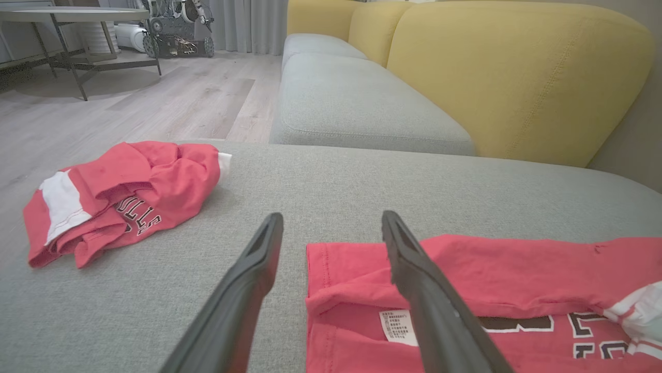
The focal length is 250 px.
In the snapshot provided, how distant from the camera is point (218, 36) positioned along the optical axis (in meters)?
3.152

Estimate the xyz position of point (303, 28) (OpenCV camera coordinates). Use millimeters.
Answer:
(-280, -1712, 2519)

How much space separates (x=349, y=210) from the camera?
0.307 meters

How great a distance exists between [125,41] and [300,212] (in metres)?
3.623

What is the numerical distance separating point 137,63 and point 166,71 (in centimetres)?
27.3

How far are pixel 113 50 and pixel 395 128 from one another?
3.125 meters

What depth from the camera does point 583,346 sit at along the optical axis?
0.664ft

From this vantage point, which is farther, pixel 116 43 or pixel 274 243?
pixel 116 43

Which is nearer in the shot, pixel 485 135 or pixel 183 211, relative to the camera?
pixel 183 211

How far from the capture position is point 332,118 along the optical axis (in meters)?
0.643

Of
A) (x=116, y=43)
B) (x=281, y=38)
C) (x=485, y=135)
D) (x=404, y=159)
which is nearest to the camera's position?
(x=404, y=159)

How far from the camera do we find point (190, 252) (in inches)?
9.45

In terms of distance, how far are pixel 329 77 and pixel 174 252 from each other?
0.854m

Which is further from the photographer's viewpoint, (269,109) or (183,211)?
(269,109)

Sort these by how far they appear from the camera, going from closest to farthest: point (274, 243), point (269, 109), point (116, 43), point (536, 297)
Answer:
1. point (274, 243)
2. point (536, 297)
3. point (269, 109)
4. point (116, 43)

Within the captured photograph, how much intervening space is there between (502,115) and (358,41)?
5.970 feet

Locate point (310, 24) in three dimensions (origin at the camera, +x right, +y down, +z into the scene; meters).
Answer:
(-0.215, -1.735, 2.491)

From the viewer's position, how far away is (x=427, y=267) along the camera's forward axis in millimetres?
75

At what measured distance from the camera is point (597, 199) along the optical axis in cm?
40.1

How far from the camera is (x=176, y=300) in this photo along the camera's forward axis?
0.667 ft

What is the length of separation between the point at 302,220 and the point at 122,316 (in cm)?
17.5

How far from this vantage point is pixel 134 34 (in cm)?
250.5

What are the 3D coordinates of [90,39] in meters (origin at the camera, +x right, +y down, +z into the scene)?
(-2.350, -1.548, 2.306)
